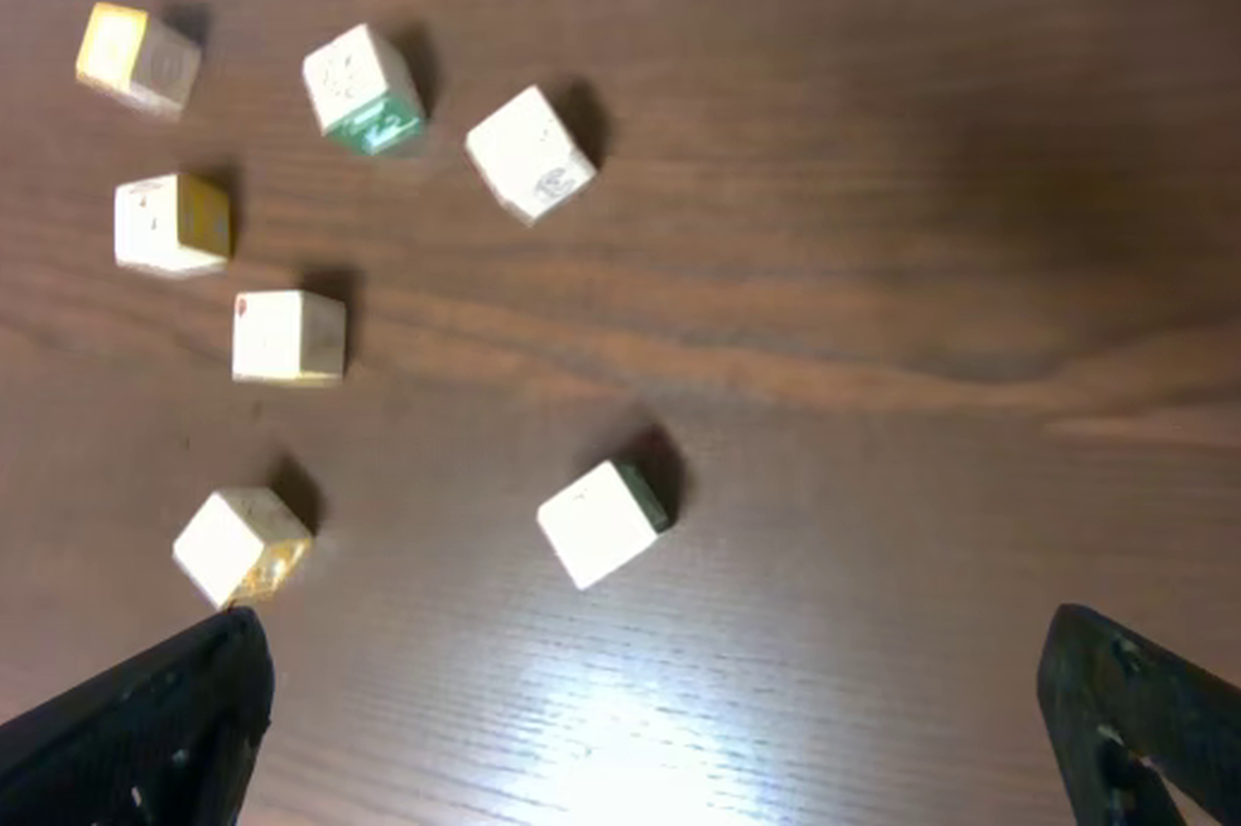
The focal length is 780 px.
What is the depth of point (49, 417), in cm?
35.0
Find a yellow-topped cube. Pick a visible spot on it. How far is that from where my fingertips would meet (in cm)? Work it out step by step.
Where the fingertips would meet: at (640, 677), depth ≈ 9.5 cm
Yellow-topped cube: at (140, 61), depth ≈ 31.8 cm
Forward = object depth - fingertip depth = 31.8 - 9.5 = 22.3 cm
Right of the fingertips ≈ -20.7 cm
Down from the fingertips ≈ -17.1 cm
Straight-line distance = √(forward² + right² + down²) = √(22.3² + (-20.7)² + (-17.1)²) = 34.9 cm
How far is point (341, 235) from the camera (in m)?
0.319
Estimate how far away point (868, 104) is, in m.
0.270
